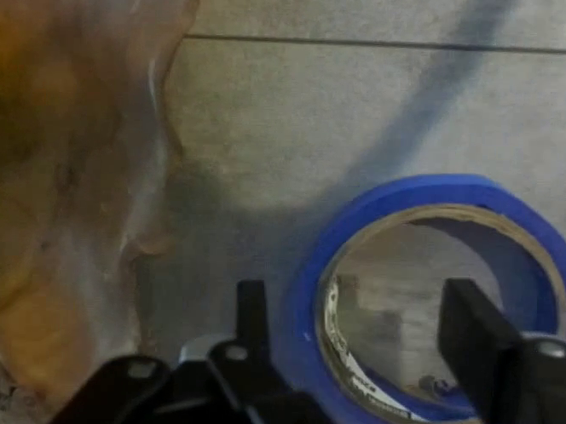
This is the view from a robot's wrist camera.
Distance of the point at 43,374 from the lens? Round it. Answer: 21 centimetres
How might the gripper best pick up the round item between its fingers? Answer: Close the fingers gently on one side of the ring, with one fingertip inside the hole and the other outside.
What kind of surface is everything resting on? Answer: A flat grey surface with a dark seam
For this image, determine the depth of the point at 32,254. Round it. Answer: 23 centimetres
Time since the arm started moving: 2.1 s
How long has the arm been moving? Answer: 2.1 s
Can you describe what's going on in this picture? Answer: A dark two-fingered gripper is reaching in from the bottom edge, close to a roll of blue tape. On the left is something orange and brown that looks wrapped in clear, shiny plastic. Soft shadows fall across the grey surface between them.
How far does the camera sit from the blue tape at 446,190? Round it. Answer: 22 centimetres
